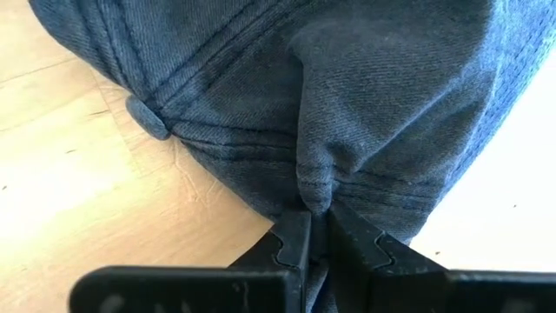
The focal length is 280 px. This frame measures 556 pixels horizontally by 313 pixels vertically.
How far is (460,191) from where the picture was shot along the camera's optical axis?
0.13m

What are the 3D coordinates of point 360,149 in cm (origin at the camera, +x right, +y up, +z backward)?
(2.6, 0.3, -9.2)

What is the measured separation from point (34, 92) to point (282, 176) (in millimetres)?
92

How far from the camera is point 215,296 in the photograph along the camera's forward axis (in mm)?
35

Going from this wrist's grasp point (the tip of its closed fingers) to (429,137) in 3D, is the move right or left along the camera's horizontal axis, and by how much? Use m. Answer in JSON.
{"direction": "right", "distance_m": 0.042}

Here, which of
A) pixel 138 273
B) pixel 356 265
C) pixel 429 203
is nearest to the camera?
pixel 138 273

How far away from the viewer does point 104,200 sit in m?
0.10

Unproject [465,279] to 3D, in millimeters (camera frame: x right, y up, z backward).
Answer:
(22, -15, -34)

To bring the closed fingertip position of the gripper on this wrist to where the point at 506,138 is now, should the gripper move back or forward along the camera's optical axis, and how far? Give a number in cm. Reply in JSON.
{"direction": "forward", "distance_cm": 2.8}

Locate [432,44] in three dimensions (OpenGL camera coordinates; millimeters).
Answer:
(46, 35, -84)

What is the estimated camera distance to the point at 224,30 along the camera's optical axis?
95mm

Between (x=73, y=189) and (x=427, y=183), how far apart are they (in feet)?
0.42

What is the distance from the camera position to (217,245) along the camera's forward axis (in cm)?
10.8

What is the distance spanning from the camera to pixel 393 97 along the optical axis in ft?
0.28

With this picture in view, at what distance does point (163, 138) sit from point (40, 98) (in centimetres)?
4.5

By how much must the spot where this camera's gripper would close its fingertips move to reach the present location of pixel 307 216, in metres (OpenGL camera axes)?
(-0.002, 0.002, 0.023)

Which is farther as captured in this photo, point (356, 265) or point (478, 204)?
point (478, 204)

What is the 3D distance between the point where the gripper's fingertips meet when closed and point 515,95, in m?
0.10

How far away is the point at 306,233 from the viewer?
7.3 centimetres

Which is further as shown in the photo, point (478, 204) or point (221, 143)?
point (478, 204)

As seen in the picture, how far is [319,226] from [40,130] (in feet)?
0.34

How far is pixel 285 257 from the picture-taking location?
61 millimetres

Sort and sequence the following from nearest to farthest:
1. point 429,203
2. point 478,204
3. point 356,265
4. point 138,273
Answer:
1. point 138,273
2. point 356,265
3. point 429,203
4. point 478,204

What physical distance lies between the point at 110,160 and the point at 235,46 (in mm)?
61

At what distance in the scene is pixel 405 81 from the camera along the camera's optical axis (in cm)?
8.5

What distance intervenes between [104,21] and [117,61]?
0.041 feet
